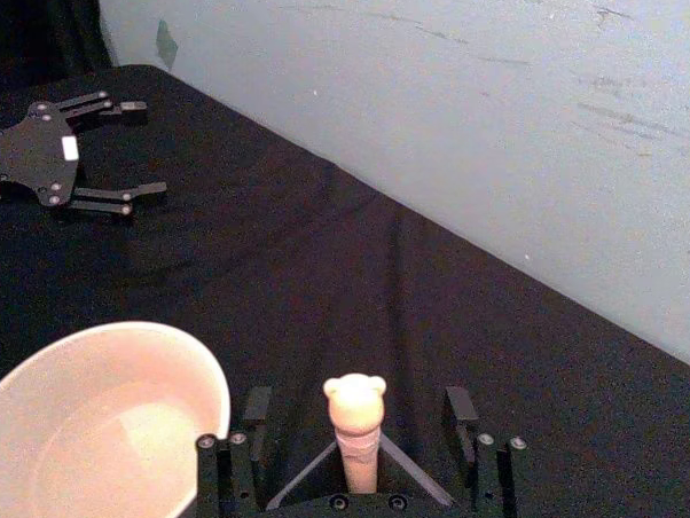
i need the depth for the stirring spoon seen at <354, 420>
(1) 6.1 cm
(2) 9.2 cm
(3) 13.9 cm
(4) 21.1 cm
3
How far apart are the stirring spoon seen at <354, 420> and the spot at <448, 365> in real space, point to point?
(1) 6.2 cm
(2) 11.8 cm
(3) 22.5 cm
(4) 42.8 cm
3
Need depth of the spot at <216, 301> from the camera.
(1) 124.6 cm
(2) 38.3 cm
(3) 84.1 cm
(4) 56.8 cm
2
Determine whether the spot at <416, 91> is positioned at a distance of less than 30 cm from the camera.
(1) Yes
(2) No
2
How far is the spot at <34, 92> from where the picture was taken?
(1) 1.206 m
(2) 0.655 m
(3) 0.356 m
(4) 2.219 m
2
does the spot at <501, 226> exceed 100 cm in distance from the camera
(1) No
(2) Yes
1
